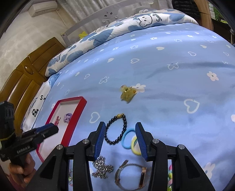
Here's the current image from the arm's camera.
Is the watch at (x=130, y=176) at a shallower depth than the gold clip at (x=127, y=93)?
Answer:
yes
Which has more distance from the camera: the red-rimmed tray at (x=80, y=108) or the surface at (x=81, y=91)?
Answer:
the surface at (x=81, y=91)
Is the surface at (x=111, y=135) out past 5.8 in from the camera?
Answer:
yes
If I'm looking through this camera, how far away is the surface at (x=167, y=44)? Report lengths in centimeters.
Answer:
31.8 cm
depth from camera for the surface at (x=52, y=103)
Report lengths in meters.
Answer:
0.467 m
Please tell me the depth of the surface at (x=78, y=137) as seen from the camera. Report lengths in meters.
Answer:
0.224 m
